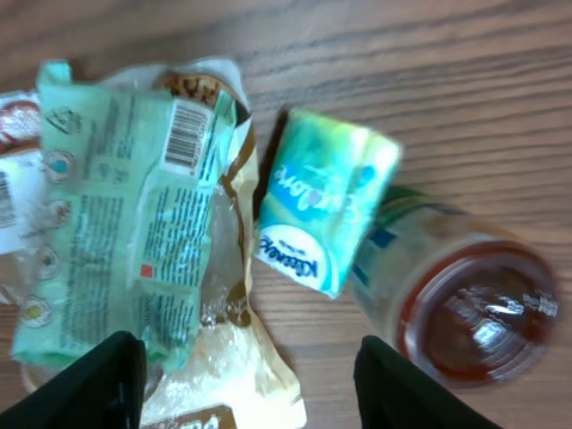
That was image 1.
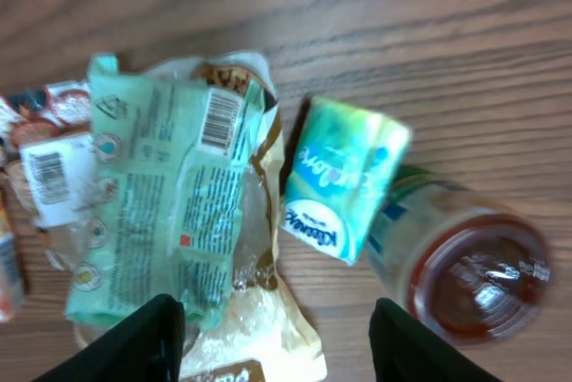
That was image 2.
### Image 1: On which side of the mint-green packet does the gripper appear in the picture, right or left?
right

